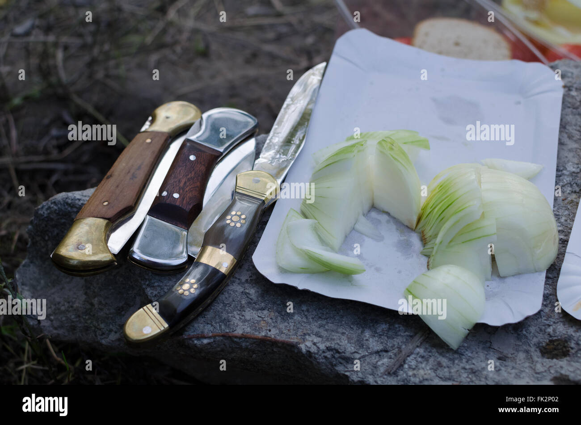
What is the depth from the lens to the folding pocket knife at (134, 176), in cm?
64.7
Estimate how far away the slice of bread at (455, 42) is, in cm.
83.5
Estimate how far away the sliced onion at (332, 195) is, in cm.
64.5
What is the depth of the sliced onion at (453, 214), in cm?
63.5
